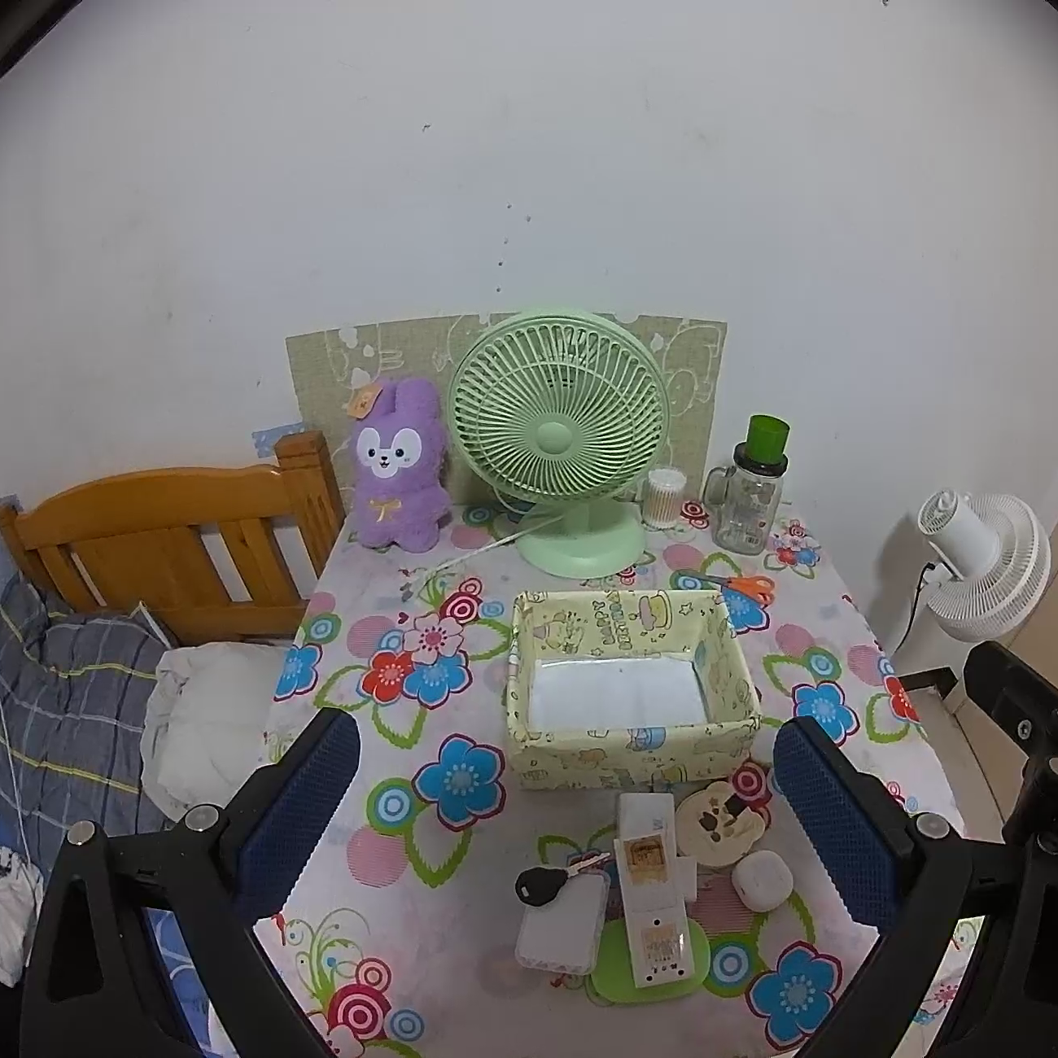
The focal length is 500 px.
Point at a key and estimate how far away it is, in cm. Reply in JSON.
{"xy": [537, 883], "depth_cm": 31.5}
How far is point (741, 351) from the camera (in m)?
0.623
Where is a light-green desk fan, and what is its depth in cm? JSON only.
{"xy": [559, 413], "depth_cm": 43.8}
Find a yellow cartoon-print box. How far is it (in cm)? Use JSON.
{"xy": [627, 688], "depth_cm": 49.0}
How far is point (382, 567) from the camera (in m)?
0.638
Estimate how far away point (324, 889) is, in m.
0.323
